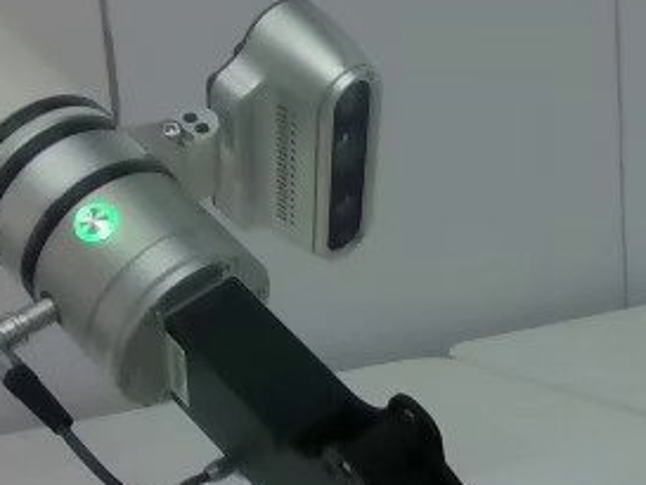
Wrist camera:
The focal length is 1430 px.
estimated depth of the spot at pixel (x=644, y=197): 1.05 meters.
distant one of the spot at pixel (x=1, y=62), the spot at pixel (x=642, y=5): The spot at pixel (x=642, y=5).
farther target (the spot at pixel (x=69, y=43), the spot at pixel (x=602, y=17)): The spot at pixel (x=602, y=17).
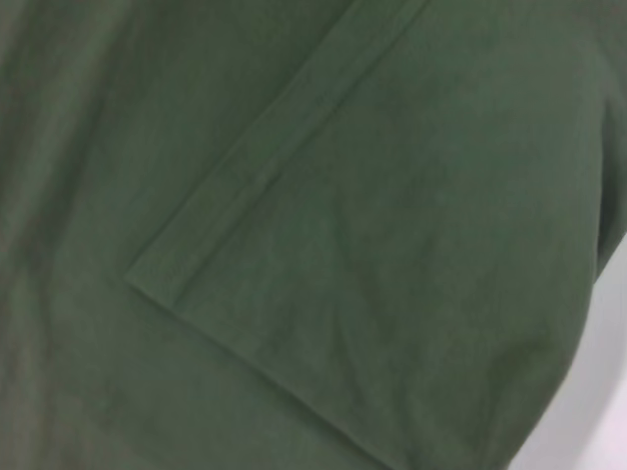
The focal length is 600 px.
estimated depth of the spot at pixel (x=336, y=269): 0.21 meters.
